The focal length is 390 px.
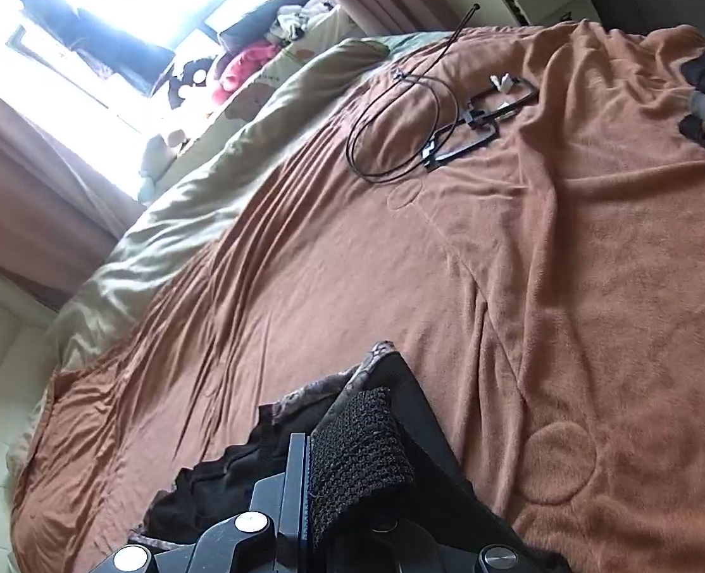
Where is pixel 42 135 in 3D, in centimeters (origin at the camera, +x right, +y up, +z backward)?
(-122.9, 68.2, -119.5)

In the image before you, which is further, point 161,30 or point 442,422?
point 161,30

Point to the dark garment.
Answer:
(230, 478)

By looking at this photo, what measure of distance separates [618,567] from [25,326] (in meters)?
2.19

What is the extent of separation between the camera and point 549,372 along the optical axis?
27.9 cm

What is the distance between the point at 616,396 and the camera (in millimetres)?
231

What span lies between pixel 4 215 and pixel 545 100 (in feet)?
6.24

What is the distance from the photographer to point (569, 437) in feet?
0.78

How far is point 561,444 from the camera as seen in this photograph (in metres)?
0.24

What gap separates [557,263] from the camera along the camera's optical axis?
12.89 inches

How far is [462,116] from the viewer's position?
55.4 cm

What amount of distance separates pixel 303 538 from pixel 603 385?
0.26 meters

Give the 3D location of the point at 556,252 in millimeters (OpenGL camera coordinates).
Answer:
(187, 36, -334)

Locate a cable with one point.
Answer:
(400, 123)

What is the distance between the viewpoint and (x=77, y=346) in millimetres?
1155

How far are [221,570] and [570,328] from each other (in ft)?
1.00

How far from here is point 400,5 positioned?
1.19m

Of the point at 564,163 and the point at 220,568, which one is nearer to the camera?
the point at 220,568
